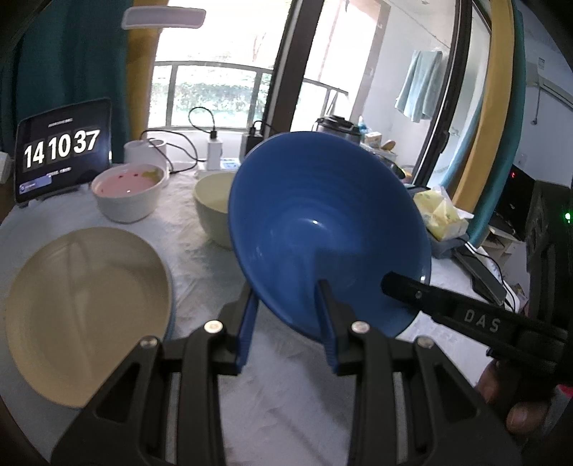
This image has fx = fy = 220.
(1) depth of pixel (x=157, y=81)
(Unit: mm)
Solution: 1277 mm
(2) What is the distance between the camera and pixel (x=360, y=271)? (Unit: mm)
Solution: 192 mm
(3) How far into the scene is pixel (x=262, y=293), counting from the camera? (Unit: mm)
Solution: 103 mm
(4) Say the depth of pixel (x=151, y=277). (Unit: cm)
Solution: 17.6 cm
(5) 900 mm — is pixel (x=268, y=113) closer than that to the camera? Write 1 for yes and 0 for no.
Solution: 1
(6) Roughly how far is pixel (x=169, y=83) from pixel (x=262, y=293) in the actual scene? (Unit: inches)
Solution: 78.6 in
